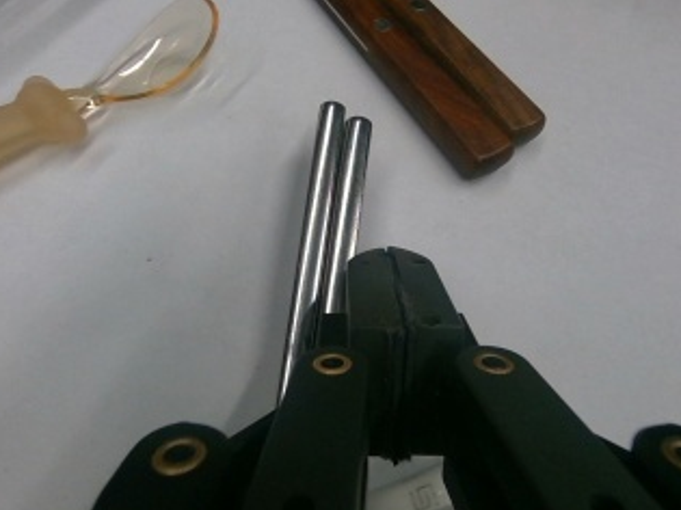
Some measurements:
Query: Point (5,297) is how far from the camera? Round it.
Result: 12 cm
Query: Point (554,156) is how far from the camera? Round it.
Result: 15 cm
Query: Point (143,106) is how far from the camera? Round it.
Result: 15 cm
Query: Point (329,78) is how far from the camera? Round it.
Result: 16 cm
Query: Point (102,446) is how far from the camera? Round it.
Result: 10 cm
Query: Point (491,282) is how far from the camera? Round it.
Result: 13 cm
